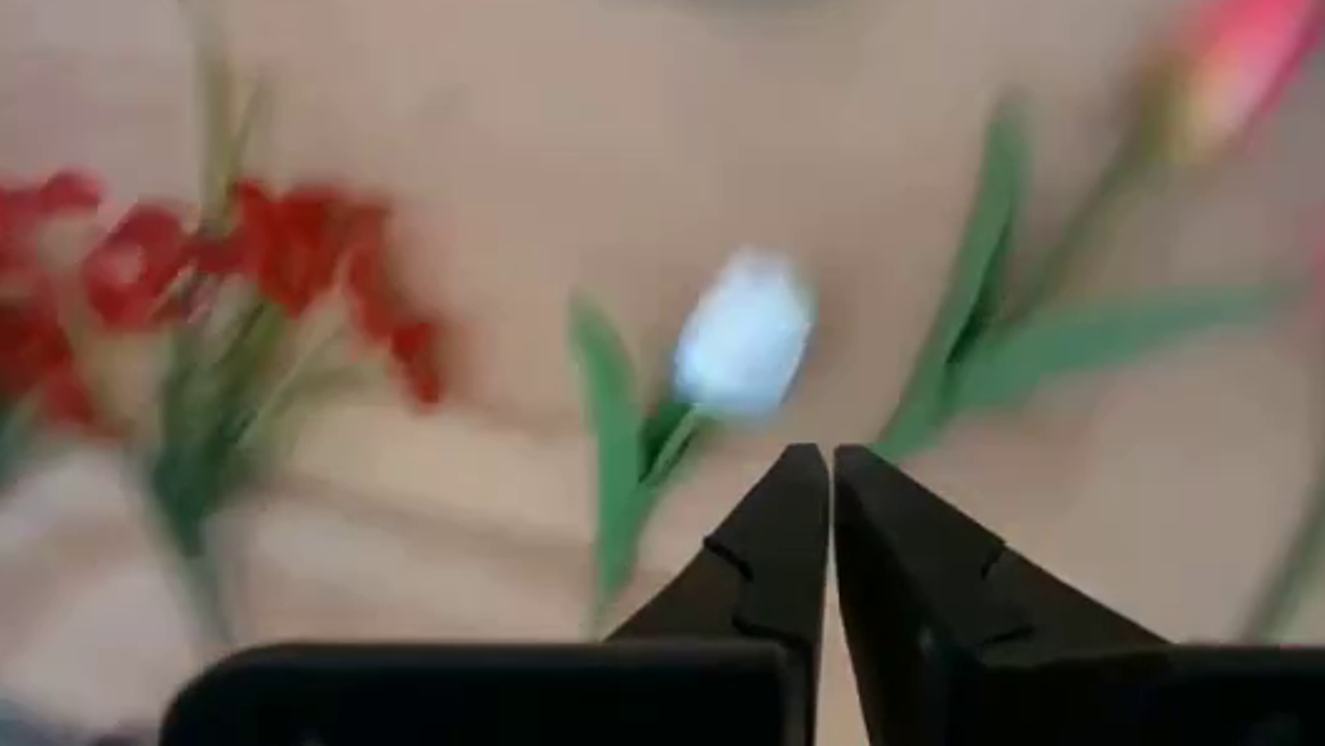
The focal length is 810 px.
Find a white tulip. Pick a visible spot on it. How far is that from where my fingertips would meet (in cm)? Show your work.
Where the fingertips would meet: at (822, 476), depth ≈ 10.9 cm
White tulip: at (747, 331), depth ≈ 21.0 cm
Ahead = object depth - fingertip depth = 21.0 - 10.9 = 10.1 cm
Right of the fingertips ≈ -0.9 cm
Down from the fingertips ≈ -2.0 cm
Straight-line distance = √(ahead² + right² + down²) = √(10.1² + (-0.9)² + (-2.0)²) = 10.3 cm
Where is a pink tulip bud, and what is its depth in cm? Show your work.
Pixel: (1248, 41)
Edge pixels: (1197, 14), (1290, 77)
Size in pixels = √((1290 - 1197)² + (77 - 14)²) = 112 px
Real size ≈ 2.5 cm
Distance = focal length × real size / size in pixels = 810 × 2.5 / 112 = 18.1 cm
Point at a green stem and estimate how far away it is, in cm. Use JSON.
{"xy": [1303, 556], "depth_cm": 21.1}
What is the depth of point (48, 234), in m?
0.340
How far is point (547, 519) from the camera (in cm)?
29.0
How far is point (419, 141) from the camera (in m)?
0.270
